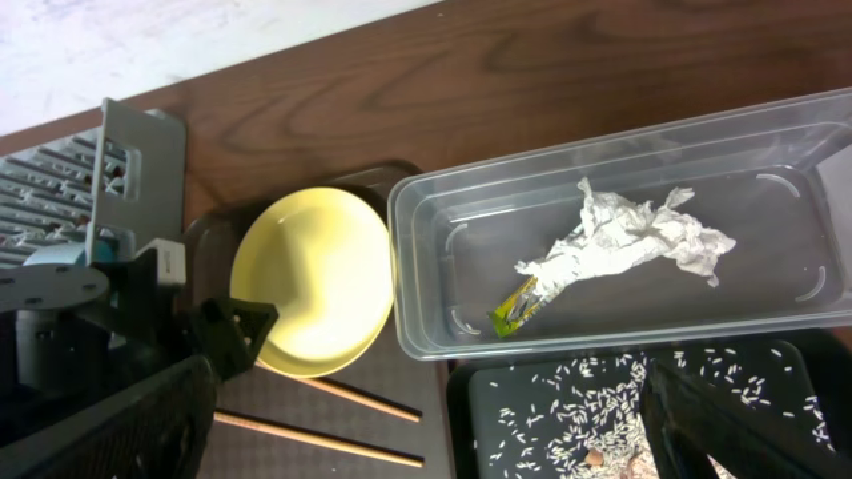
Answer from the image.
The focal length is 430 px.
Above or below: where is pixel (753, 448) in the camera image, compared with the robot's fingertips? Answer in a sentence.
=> Pixel (753, 448) appears below the robot's fingertips in the camera image.
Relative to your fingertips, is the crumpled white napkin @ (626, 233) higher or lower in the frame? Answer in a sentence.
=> In the frame, the crumpled white napkin @ (626, 233) appears higher than the fingertips.
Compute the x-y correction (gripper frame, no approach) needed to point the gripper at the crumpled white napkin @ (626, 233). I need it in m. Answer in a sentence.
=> In gripper coordinates, pointing the fingers straight at the crumpled white napkin @ (626, 233) calls for a shift of 0.147m right and 0.056m down.
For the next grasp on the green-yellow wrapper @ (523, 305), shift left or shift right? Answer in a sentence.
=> Relative to the gripper, the green-yellow wrapper @ (523, 305) is on the right.
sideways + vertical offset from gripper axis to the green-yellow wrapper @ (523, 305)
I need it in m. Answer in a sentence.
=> In the end effector's frame, pointing the fingers straight at the green-yellow wrapper @ (523, 305) calls for a shift of 0.078m right and 0.117m down.
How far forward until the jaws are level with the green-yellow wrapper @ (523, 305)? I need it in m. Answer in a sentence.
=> The remaining forward travel before the fingers are even with the green-yellow wrapper @ (523, 305) is 0.214m.
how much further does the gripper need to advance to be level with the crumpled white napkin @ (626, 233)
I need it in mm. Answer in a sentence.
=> The along-axis distance from the fingertips to the crumpled white napkin @ (626, 233) works out to 215mm.
